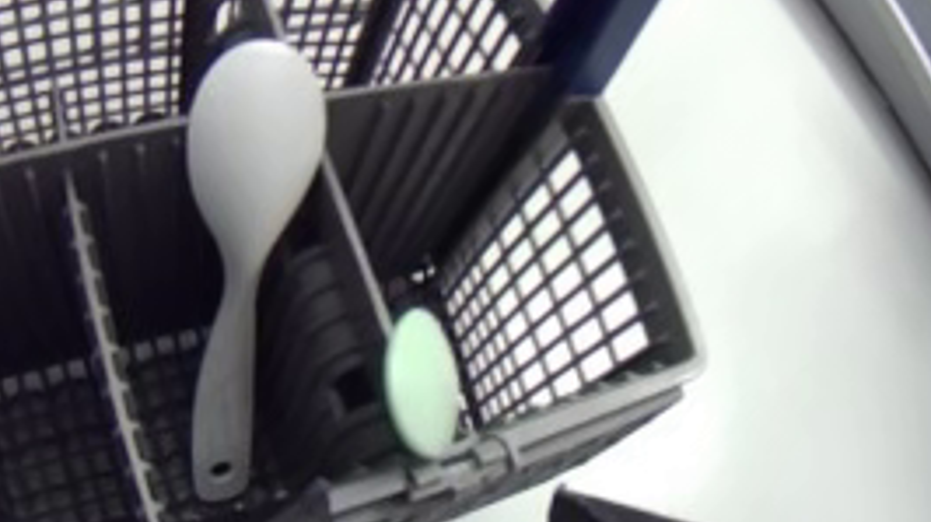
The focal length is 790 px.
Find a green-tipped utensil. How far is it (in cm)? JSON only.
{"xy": [411, 376], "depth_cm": 12.0}
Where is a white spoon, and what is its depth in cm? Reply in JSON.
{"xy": [246, 173], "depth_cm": 14.3}
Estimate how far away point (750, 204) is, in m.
0.341
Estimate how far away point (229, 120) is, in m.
0.137
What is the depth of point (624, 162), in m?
0.166
